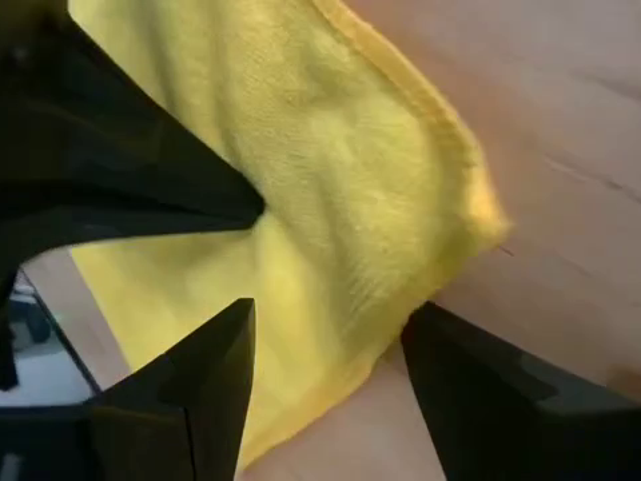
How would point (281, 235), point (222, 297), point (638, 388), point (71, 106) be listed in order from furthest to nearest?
point (222, 297), point (281, 235), point (71, 106), point (638, 388)

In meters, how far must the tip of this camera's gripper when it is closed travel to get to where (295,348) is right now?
0.027

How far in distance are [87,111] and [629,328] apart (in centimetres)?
12.5

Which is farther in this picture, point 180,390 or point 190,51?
point 190,51

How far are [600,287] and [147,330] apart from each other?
0.586ft

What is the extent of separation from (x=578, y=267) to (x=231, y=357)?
6.5cm

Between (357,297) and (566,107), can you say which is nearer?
(566,107)

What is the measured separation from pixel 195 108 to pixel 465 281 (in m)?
0.094

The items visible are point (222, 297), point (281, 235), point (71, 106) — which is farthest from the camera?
point (222, 297)

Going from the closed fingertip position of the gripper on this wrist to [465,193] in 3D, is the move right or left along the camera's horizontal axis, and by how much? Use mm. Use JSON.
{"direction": "right", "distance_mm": 25}

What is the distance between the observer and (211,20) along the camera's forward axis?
119mm

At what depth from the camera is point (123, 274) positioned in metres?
0.201

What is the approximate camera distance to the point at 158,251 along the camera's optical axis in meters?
0.177

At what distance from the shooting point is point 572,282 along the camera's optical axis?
0.083 m

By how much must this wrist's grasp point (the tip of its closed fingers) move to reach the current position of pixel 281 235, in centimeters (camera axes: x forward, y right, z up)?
(1.8, -1.6, 2.0)

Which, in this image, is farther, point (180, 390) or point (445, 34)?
point (445, 34)

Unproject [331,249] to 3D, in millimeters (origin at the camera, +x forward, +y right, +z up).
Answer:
(113, 3, -2)

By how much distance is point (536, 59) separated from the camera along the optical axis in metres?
0.076

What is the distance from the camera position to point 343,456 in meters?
0.141

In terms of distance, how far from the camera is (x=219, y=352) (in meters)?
0.074

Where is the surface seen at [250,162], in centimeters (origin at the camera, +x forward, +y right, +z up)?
(12.6, -2.1, 2.3)

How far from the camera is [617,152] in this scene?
2.88 inches

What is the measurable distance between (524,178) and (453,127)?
1.6cm

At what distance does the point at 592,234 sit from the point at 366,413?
79mm

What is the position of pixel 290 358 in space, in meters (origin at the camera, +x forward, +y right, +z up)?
(0.133, -0.009, -0.036)

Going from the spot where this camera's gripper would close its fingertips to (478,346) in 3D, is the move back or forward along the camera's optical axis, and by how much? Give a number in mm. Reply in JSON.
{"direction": "back", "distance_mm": 32}

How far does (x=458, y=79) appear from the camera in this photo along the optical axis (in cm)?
8.5
